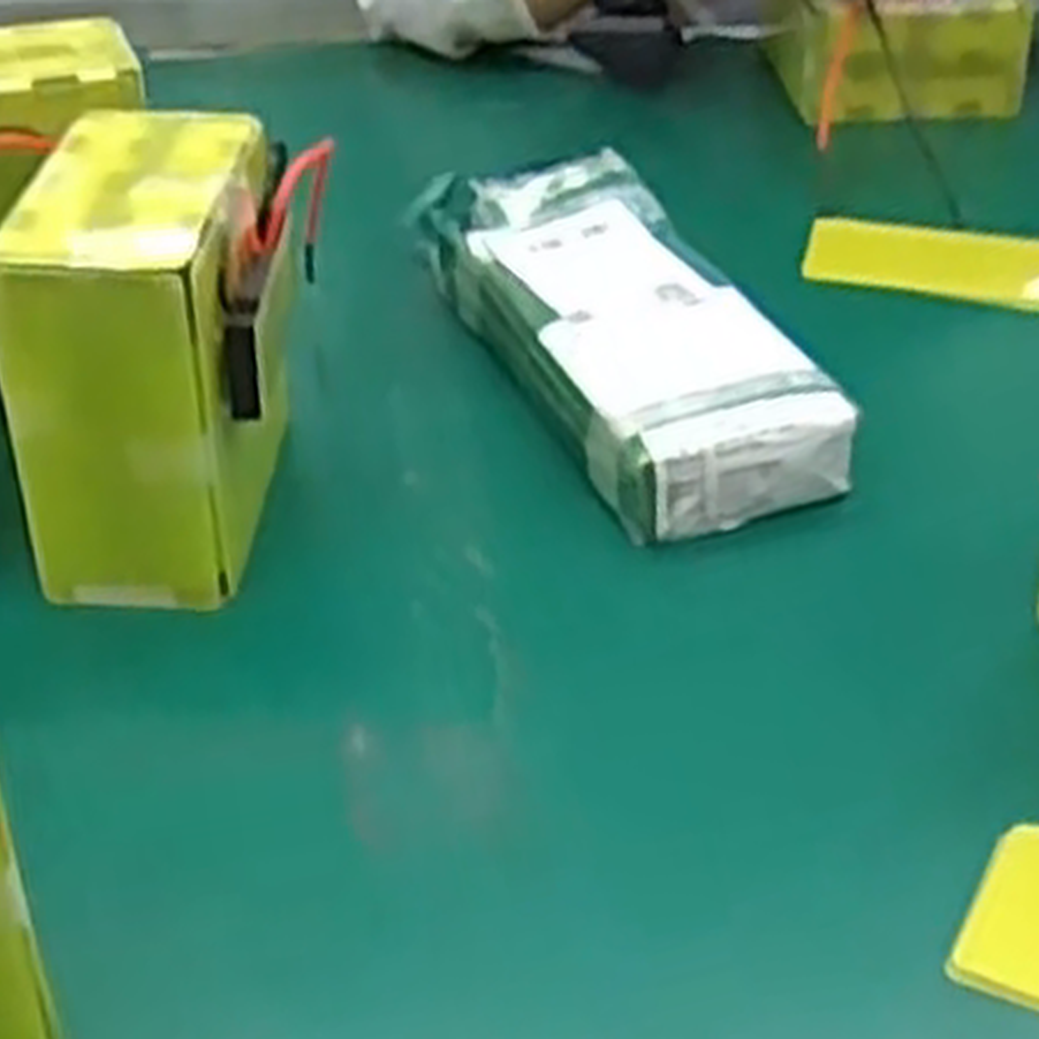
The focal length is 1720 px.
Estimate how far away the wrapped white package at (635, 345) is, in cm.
80.0
